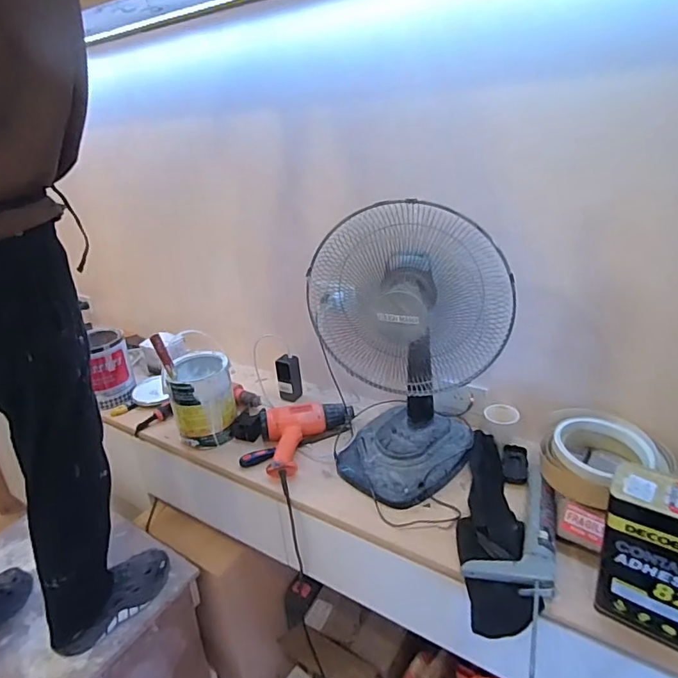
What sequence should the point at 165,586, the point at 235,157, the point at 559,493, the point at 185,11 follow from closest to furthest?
the point at 559,493, the point at 185,11, the point at 165,586, the point at 235,157

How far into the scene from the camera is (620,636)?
2.603 feet

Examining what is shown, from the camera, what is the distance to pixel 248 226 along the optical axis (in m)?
1.420

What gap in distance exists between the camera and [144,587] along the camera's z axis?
118.1 centimetres

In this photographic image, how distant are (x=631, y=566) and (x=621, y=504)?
0.096 metres

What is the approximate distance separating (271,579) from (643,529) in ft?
3.267

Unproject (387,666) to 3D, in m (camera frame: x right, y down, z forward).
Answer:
(0.130, 0.880, 1.401)

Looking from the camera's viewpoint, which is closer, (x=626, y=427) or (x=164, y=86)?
(x=626, y=427)

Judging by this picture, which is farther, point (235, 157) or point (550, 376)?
point (235, 157)

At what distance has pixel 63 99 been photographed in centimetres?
69.1

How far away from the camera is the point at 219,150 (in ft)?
4.375

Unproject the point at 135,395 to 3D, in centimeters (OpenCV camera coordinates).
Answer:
(-61.8, 16.5, 147.0)

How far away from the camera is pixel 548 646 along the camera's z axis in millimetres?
876

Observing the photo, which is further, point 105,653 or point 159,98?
point 159,98

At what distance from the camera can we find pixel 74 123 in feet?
2.416

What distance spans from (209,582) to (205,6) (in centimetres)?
142.7

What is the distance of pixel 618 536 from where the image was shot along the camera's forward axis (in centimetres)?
74.9

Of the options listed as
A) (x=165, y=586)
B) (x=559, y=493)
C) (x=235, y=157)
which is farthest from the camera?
(x=235, y=157)

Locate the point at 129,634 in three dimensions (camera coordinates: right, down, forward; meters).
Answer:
(-0.459, 0.640, 1.108)

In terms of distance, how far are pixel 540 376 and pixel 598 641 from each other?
0.514m

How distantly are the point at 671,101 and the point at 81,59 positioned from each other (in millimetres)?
1047

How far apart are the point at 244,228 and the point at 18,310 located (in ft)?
2.535

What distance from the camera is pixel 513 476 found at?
43.57 inches
